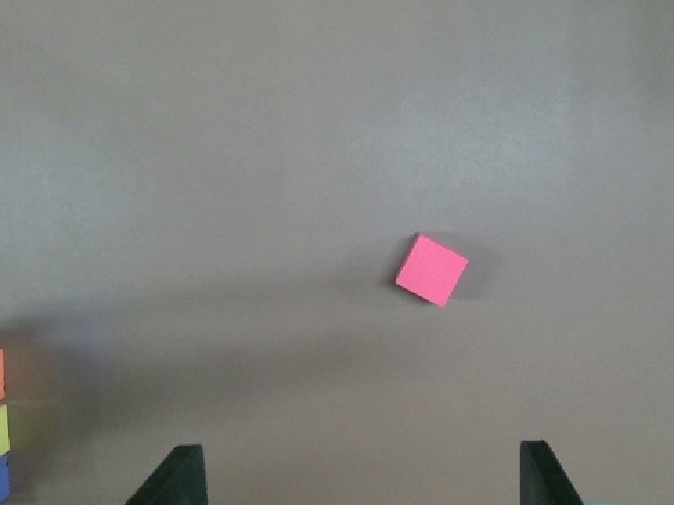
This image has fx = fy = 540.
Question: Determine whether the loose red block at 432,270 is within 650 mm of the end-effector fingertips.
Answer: Yep

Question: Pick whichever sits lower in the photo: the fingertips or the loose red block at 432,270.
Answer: The fingertips

